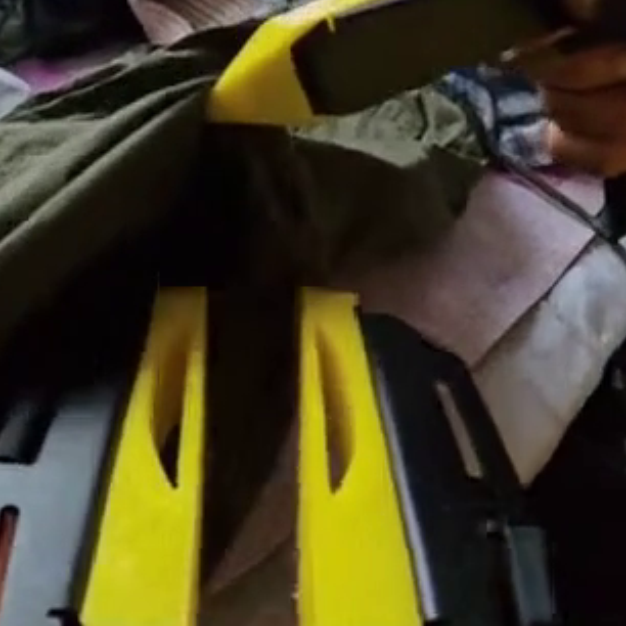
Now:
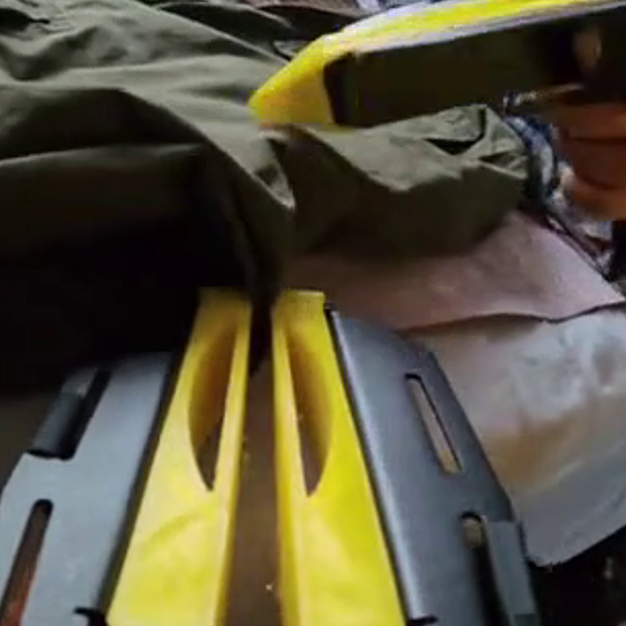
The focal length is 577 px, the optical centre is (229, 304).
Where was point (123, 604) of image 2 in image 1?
moved
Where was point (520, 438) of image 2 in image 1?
[547, 436]
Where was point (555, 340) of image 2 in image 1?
[554, 318]
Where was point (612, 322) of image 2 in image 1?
[591, 265]
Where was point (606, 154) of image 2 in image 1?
moved
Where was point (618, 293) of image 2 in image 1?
[595, 233]
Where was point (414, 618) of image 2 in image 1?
on the gripper
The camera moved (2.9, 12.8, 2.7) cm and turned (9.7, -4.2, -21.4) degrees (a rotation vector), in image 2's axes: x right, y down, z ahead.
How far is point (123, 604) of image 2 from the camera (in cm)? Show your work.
In image 1: it moved, so can't triangulate
Estimated depth ≈ 6.6 cm
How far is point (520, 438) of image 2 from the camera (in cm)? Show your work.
In image 1: (547, 436)
Lens distortion: too large to triangulate
Estimated depth ≈ 23.6 cm
